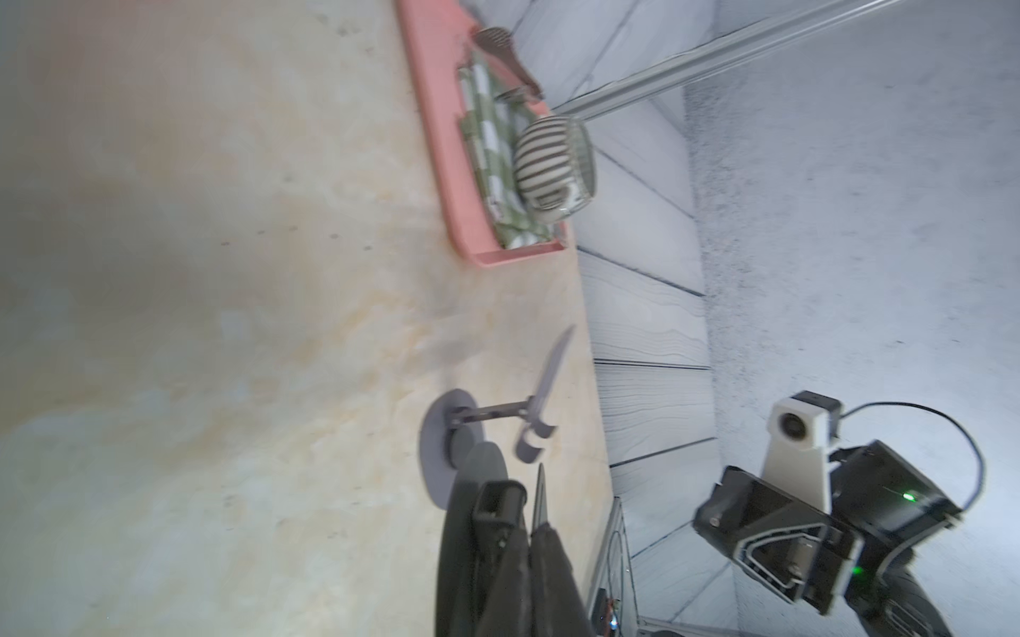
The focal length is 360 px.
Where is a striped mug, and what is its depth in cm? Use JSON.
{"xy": [554, 160], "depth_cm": 37.0}
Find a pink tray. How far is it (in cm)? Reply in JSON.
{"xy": [437, 23], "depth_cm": 29.8}
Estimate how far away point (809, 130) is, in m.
0.532
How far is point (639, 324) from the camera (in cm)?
68.6
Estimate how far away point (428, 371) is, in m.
0.264
